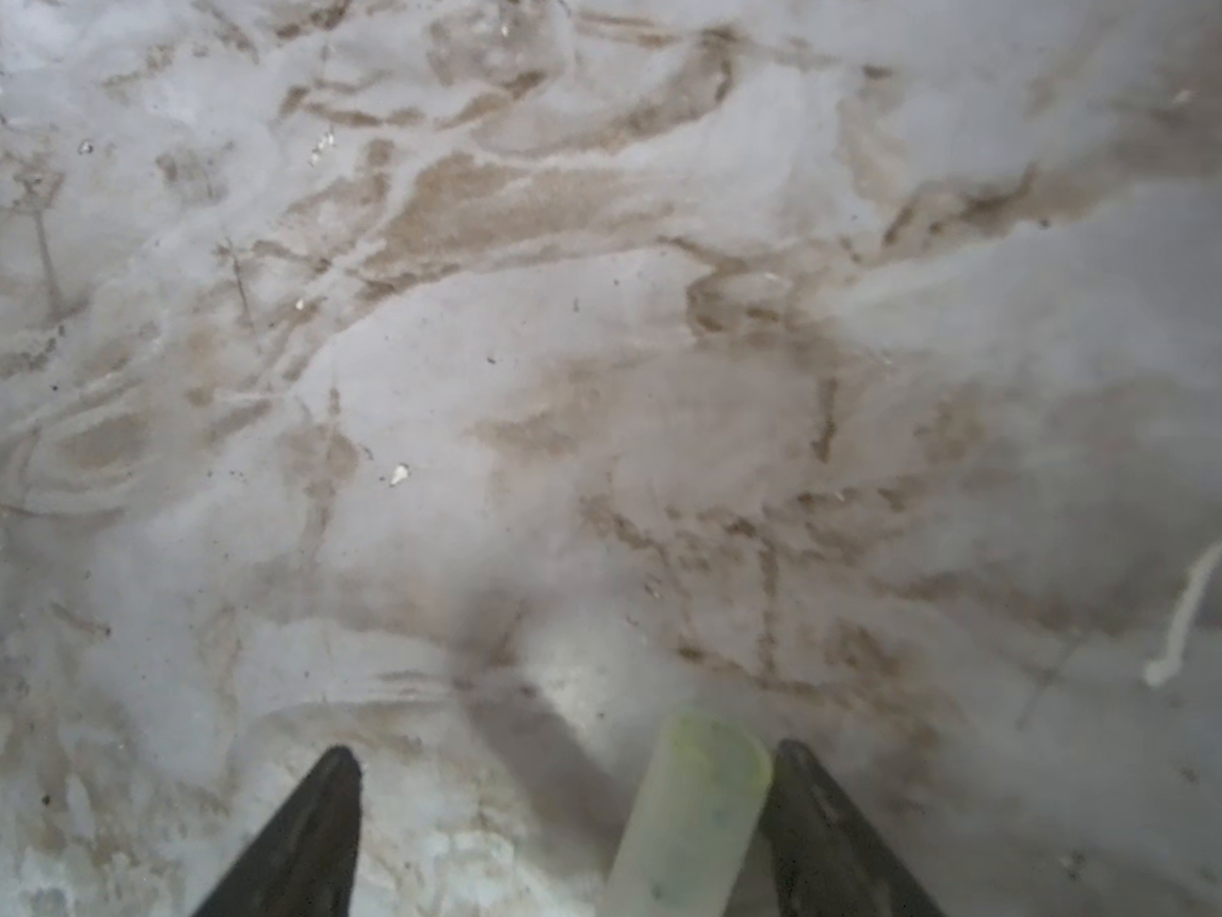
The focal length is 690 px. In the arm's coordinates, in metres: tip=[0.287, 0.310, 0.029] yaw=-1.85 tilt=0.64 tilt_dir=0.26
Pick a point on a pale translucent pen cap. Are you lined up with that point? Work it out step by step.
Pale translucent pen cap: at (680, 856)
Going straight down, the gripper lands at: (597, 748)
Offset right in the image ≈ 0.014 m
Offset up in the image ≈ -0.012 m
Image right, in the arm's axes = (cos(yaw), sin(yaw)) = (cos(-1.85), sin(-1.85)) = (-0.276, -0.961)
Image up, in the arm's axes = (-sin(yaw), cos(yaw)) = (0.961, -0.276)
Move = offset right × image right + offset up × image up = 0.014 × (-0.276, -0.961) + (-0.012) × (0.961, -0.276) = (-0.015, -0.010) m
New position = tip + move = (0.287, 0.310) + (-0.015, -0.010) = (0.272, 0.300) m
Length of the move = √((-0.015)² + (-0.010)²) = 0.018 m
Lined up (within 0.02 m)? 0.018 < 0.02, so yes
